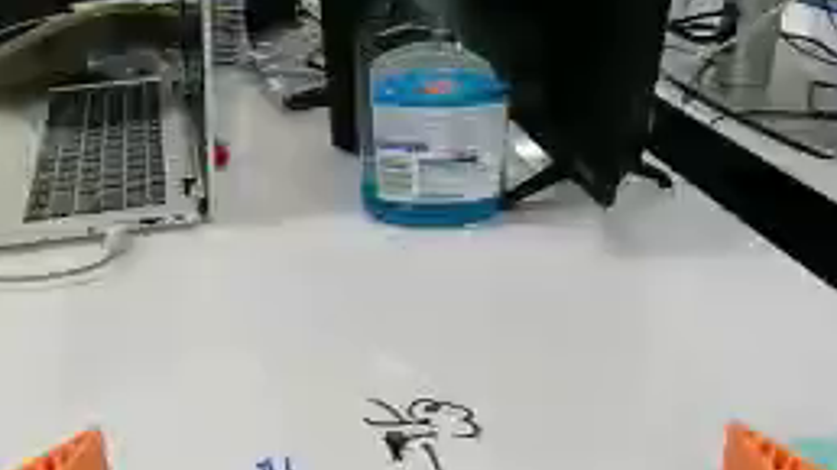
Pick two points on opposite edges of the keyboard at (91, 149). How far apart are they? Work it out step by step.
Real size ≈ 9.9 cm
Edge pixels: (41, 151), (161, 147)
Size in the image = √((161 − 41)² + (151 − 147)²) = 120 px
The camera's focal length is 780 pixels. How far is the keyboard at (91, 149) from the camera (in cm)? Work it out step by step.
Distance = focal length × real size / size in the image = 780 × 9.9 / 120 = 64.3 cm
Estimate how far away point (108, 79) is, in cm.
78.8
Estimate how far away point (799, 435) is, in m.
0.408
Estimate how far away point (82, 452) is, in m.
0.171
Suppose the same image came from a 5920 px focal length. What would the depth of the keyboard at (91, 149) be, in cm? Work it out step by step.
Distance = focal length × real size / size in the image = 5920 × 9.9 / 120 = 488.4 cm
